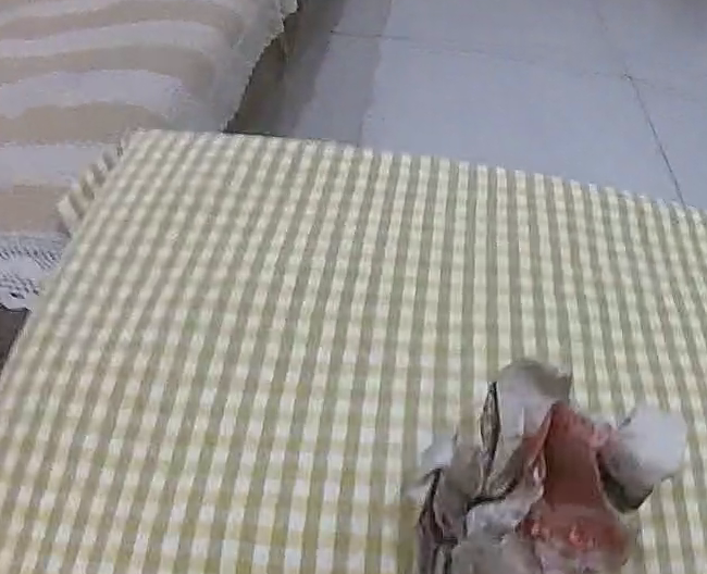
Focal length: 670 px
Input: Which object has the greater depth, the point at (660, 135) or the point at (34, 315)?
Output: The point at (660, 135)
Input: the depth at the checked table at (288, 304)?
Output: Roughly 27.8 cm
Input: Who is nearer to the camera, the point at (560, 276) or the point at (371, 438)?
Output: The point at (371, 438)
Input: Find the distance between the point at (666, 370) and the camera.
Output: Roughly 26.1 cm
Input: What depth would a depth sensor at the camera report for the point at (416, 459)?
Output: Roughly 22.8 cm
Input: From this vantage point, how far off is the point at (428, 241)?
Output: Roughly 31.0 cm
Input: How long would a straight line from the checked table at (288, 304) to the point at (371, 438) be?
Output: Roughly 7.2 cm
